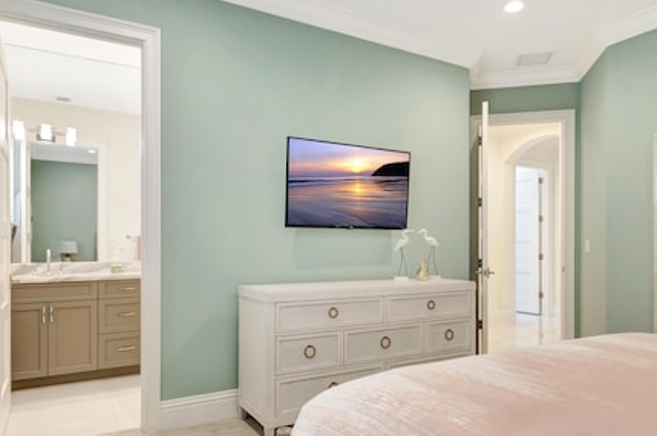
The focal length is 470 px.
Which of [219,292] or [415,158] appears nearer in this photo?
[219,292]

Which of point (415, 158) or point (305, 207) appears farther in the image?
point (415, 158)

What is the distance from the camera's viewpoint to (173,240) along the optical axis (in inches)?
113

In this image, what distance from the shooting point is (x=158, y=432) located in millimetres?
2762

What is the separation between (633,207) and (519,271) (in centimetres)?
392

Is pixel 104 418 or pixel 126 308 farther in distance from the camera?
pixel 126 308

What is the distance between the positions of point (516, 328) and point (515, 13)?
4.11 metres

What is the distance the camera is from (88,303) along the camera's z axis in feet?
12.6

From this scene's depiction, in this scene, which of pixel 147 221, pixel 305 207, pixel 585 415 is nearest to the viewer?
pixel 585 415

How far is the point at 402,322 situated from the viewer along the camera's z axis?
10.3 ft

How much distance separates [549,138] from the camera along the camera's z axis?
6570 mm

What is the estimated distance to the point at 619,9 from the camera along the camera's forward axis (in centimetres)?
347

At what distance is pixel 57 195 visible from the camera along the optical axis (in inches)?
172

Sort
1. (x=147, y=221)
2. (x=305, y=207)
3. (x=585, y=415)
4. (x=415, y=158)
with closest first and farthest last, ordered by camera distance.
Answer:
(x=585, y=415), (x=147, y=221), (x=305, y=207), (x=415, y=158)

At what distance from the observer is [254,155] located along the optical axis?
3159mm

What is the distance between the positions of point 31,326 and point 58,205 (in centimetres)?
124

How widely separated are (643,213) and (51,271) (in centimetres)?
488

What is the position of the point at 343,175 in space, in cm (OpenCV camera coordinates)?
(11, -32, 349)

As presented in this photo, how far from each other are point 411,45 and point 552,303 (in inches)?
201

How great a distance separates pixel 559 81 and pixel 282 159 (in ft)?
9.74

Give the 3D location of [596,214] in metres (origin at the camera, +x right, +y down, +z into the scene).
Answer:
(2.28, -0.03, 4.07)

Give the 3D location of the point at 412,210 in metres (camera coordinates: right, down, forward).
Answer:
(0.69, -0.06, 3.91)

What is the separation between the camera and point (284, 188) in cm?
326
